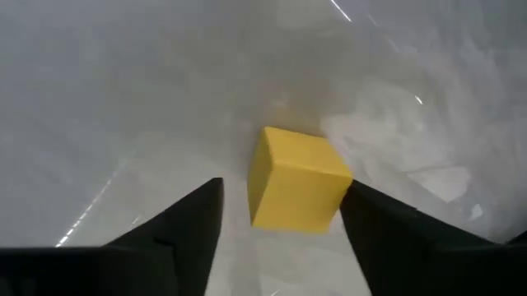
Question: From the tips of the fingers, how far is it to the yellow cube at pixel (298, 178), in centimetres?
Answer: 2.3

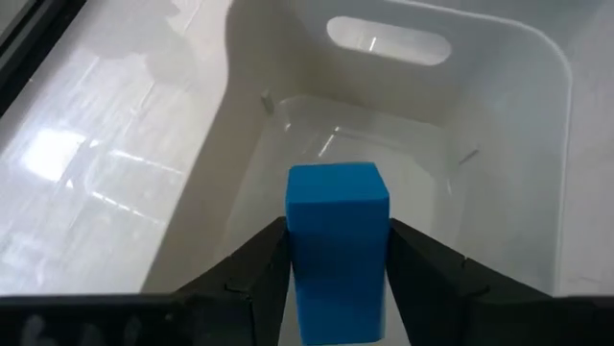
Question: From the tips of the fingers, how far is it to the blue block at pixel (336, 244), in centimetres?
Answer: 1.3

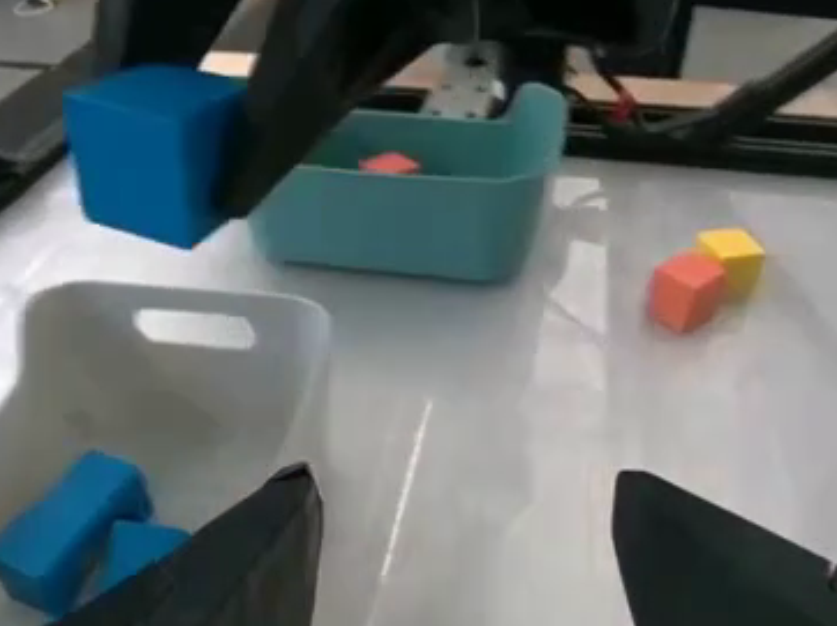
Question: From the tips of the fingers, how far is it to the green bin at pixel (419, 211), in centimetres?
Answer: 34.8

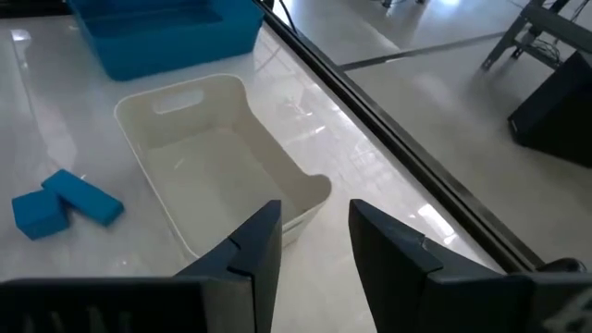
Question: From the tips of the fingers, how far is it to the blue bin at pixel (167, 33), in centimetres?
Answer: 38.4

